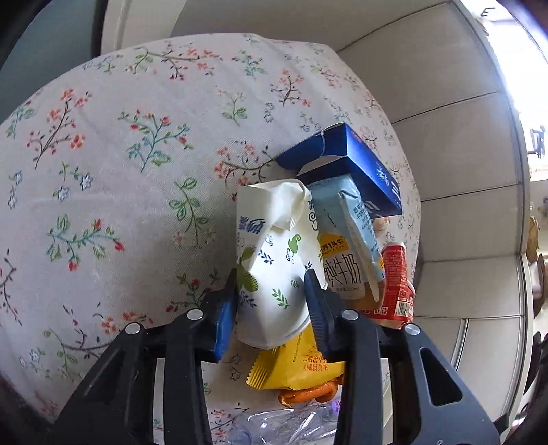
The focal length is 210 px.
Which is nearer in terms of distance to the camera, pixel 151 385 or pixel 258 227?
pixel 151 385

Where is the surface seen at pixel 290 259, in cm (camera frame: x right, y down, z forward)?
(0.9, 1.9, 11.2)

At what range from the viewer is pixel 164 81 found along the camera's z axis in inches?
4.67

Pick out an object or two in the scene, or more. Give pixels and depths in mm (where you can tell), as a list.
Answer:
- yellow packet (294,366): 123 mm
- dark blue box (352,161): 137 mm
- crushed white paper cup (274,267): 102 mm
- floral tablecloth (120,170): 101 mm
- light blue milk carton (346,246): 149 mm
- clear plastic bottle (280,425)

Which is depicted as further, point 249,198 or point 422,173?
point 422,173

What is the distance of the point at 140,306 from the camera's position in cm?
10.0

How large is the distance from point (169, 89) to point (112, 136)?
57 millimetres

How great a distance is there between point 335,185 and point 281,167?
55mm

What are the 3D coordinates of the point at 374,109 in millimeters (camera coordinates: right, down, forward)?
(179, -204, 304)

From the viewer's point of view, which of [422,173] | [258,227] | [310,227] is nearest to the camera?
[258,227]

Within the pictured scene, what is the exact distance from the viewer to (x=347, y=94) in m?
0.266

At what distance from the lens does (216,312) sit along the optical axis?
7.8cm

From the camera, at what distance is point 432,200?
79.3cm

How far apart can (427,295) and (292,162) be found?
1072 mm

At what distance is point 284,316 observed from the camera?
0.100 metres

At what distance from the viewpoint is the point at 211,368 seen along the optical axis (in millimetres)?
119

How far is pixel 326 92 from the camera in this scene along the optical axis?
0.230 meters

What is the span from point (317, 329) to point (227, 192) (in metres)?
0.106
